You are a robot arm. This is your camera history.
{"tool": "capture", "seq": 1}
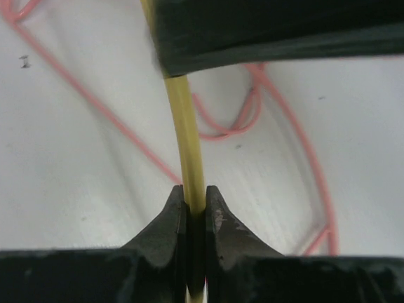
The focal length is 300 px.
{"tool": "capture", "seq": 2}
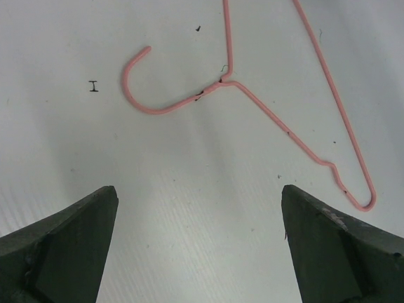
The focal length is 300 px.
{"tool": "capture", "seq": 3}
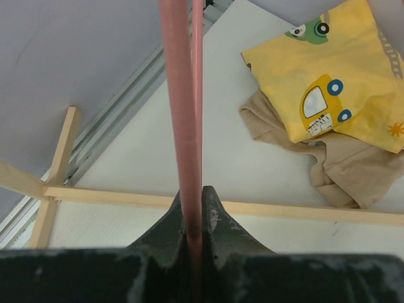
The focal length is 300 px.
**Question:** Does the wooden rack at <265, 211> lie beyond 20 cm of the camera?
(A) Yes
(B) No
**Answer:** A

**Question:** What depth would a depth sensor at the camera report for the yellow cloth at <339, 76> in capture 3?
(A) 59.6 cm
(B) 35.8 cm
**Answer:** B

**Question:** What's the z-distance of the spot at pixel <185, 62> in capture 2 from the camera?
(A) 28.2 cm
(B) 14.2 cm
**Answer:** A

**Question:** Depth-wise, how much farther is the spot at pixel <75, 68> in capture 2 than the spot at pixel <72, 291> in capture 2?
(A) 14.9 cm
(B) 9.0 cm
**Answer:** A

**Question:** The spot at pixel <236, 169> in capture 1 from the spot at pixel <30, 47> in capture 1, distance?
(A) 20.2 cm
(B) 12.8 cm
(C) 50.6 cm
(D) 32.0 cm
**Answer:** A

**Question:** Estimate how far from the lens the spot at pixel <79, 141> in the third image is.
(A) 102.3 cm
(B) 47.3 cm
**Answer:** B

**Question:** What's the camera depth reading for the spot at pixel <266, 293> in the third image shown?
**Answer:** 3.1 cm

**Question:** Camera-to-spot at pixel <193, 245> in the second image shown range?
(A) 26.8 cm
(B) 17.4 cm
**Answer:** A

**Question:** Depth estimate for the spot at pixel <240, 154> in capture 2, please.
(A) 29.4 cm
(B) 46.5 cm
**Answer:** A

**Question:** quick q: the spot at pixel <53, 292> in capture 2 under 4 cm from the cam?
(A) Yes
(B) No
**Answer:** B

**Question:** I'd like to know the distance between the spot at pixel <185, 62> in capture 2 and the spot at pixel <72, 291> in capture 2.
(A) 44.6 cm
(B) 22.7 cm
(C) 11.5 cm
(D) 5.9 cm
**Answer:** B

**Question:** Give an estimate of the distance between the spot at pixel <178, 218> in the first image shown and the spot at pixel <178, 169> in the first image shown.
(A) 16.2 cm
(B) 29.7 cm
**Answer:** A

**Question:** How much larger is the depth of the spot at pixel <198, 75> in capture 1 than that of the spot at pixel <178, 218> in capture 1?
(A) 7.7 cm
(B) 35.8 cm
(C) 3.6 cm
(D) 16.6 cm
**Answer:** D

